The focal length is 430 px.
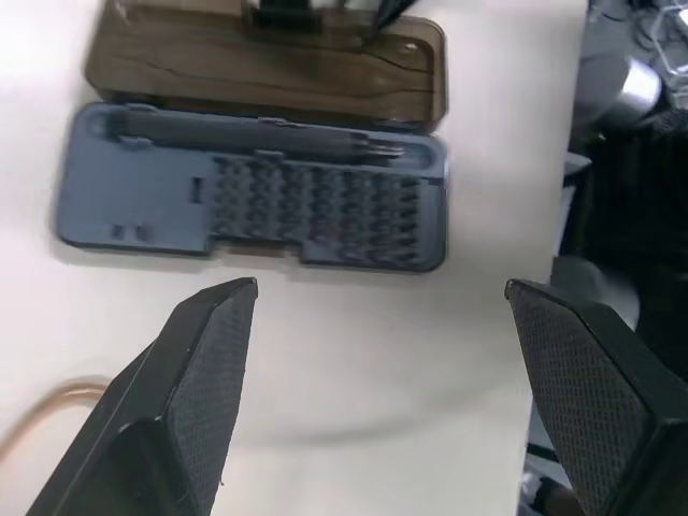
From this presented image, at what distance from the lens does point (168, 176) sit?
0.228 m

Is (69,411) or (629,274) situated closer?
(69,411)

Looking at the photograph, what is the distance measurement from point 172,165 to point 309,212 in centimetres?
7.9

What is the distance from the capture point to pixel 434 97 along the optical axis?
0.848ft

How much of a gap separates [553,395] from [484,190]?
0.194 meters

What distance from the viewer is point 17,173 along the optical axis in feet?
0.758

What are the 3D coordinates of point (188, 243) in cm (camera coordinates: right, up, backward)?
(-8.2, 0.8, -22.4)

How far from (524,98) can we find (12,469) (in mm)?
355

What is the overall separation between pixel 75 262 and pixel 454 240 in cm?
21.1

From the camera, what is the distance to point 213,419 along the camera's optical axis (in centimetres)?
7.3

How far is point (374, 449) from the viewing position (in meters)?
0.219

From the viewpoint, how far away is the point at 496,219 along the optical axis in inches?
10.06

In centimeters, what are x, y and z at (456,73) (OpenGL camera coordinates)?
(7.2, 12.0, -27.1)

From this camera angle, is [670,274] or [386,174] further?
[670,274]

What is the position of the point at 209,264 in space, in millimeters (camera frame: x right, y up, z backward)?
(-74, -3, -232)

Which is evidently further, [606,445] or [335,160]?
[335,160]

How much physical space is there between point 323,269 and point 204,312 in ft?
0.533

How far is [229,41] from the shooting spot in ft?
0.824

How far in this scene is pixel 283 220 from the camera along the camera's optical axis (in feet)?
0.754

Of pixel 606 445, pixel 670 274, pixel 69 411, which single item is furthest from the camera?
pixel 670 274

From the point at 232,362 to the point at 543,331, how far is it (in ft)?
0.209

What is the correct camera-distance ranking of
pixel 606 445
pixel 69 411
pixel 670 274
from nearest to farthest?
pixel 606 445 → pixel 69 411 → pixel 670 274

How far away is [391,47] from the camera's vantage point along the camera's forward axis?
263 millimetres
